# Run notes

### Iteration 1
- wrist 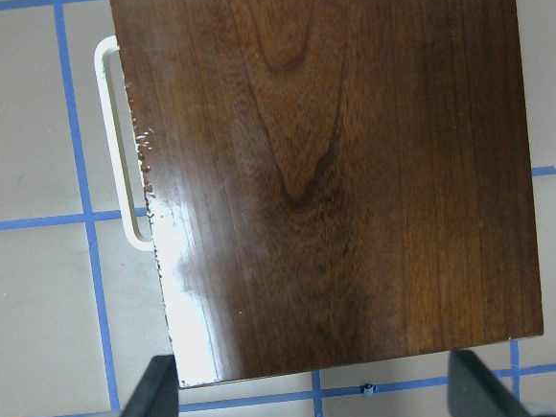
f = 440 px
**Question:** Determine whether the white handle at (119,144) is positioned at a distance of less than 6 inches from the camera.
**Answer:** no

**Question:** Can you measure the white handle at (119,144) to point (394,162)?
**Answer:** About 8.4 inches.

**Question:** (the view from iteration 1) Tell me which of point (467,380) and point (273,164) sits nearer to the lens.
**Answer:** Should be point (467,380).

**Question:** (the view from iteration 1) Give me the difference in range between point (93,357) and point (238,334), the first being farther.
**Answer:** Point (93,357) is farther by 8.6 inches.


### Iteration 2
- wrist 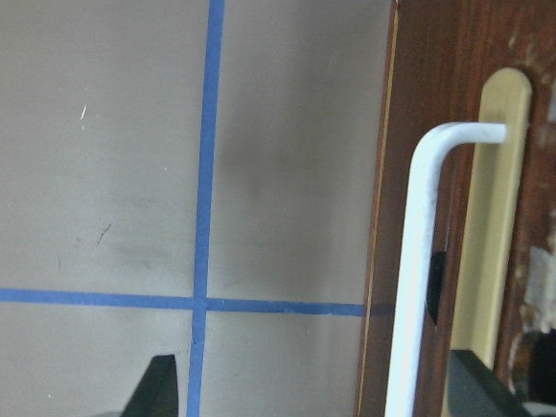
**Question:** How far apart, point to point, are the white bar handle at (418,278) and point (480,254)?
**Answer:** Just about 1.1 inches.

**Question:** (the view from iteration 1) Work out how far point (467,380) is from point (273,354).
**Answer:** They're about 7.8 inches apart.

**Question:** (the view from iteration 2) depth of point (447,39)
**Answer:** Maybe 9.1 inches.

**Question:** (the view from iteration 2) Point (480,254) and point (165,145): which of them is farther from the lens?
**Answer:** The farther one is point (165,145).

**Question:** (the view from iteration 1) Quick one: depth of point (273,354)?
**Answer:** It's 12.3 inches away.

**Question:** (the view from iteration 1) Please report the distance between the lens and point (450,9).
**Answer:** Somewhere near 11.5 inches.

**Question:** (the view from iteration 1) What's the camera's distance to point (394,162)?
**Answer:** 11.9 inches from the camera.

